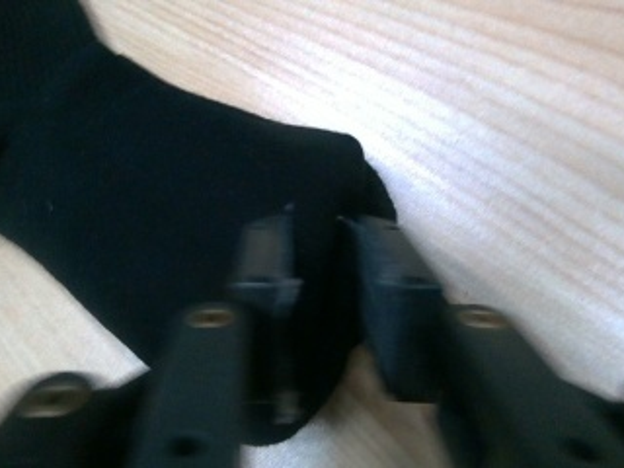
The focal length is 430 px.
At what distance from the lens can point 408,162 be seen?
0.132 meters

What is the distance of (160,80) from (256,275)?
0.125 meters

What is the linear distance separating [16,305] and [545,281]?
0.556 feet

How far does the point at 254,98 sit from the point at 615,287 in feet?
0.401

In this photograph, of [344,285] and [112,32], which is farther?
[112,32]

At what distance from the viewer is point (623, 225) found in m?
0.114

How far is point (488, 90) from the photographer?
0.442ft

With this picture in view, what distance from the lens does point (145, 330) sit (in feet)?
0.364

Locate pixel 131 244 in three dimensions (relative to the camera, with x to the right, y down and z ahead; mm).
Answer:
(-55, 3, 126)

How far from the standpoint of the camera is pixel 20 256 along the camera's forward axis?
0.495ft

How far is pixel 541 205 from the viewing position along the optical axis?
12.0 centimetres

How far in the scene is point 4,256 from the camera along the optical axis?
15.3 centimetres

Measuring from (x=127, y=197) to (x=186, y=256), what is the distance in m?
0.037

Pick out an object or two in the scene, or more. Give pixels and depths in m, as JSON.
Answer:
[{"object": "sock", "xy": [141, 184], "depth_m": 0.137}]

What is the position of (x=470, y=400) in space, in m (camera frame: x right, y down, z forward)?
(0.022, 0.023, 0.061)

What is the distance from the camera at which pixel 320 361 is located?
9.4cm

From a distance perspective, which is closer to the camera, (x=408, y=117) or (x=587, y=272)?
(x=587, y=272)

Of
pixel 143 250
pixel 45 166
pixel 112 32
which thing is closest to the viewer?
pixel 143 250
